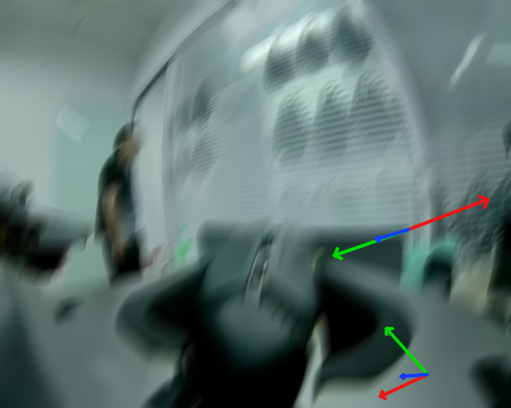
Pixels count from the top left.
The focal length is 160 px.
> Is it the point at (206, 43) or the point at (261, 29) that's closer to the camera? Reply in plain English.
Of the point at (261, 29) and the point at (206, 43), the one nearer the lens is the point at (261, 29).
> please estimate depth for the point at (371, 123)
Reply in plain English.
From the look of it, the point at (371, 123) is 38.8 cm from the camera.
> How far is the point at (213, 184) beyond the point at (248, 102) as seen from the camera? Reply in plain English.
Behind the point at (248, 102), at a greater camera distance, sits the point at (213, 184), by 15.6 cm.
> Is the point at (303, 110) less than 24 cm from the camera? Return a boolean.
false
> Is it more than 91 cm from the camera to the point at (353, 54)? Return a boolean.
false
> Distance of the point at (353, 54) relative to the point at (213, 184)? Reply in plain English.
Going straight from the point at (213, 184) to the point at (353, 54) covers 81.2 cm.
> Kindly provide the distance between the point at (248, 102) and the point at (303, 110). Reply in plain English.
The vector from the point at (248, 102) to the point at (303, 110) has a length of 26.6 cm.
